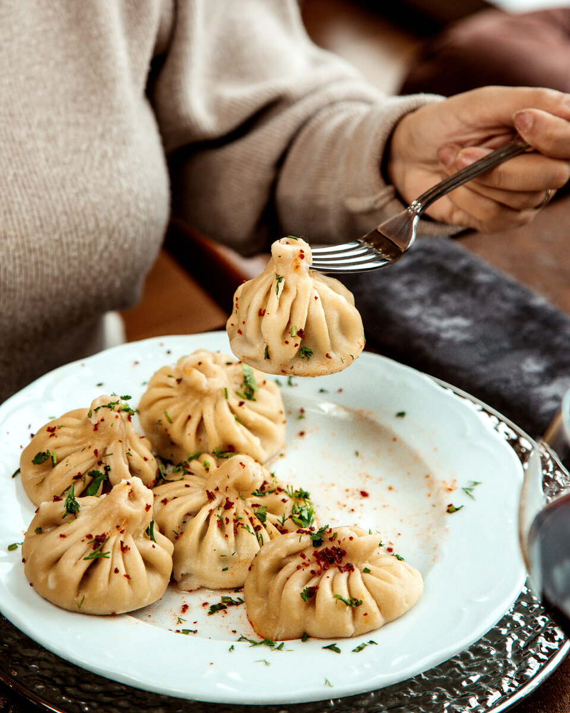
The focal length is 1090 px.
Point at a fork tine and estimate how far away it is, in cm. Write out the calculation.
Position in the image: (337, 248)
Opposite edges: (311, 252), (363, 243)
Span in pixels = √((363 - 311)² + (252 - 243)²) = 53 px
Real span ≈ 2.8 cm
Depth = focal length × real span / span in pixels = 1090 × 2.8 / 53 = 57.6 cm
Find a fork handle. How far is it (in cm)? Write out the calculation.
Position in the image: (467, 174)
Opposite edges: (407, 209), (526, 142)
Span in pixels = √((526 - 407)² + (209 - 142)²) = 137 px
Real span ≈ 7.4 cm
Depth = focal length × real span / span in pixels = 1090 × 7.4 / 137 = 58.9 cm
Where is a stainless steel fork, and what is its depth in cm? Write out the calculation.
Position in the image: (403, 223)
Opposite edges: (320, 270), (525, 142)
Span in pixels = √((525 - 320)² + (270 - 142)²) = 242 px
Real span ≈ 13.0 cm
Depth = focal length × real span / span in pixels = 1090 × 13.0 / 242 = 58.6 cm
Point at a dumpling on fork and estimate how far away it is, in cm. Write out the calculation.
Position in the image: (294, 316)
Opposite edges: (250, 279), (348, 365)
Span in pixels = √((348 - 250)² + (365 - 279)²) = 130 px
Real span ≈ 6.6 cm
Depth = focal length × real span / span in pixels = 1090 × 6.6 / 130 = 55.3 cm
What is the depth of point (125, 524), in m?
0.514
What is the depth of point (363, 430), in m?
0.628
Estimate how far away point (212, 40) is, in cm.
76.0
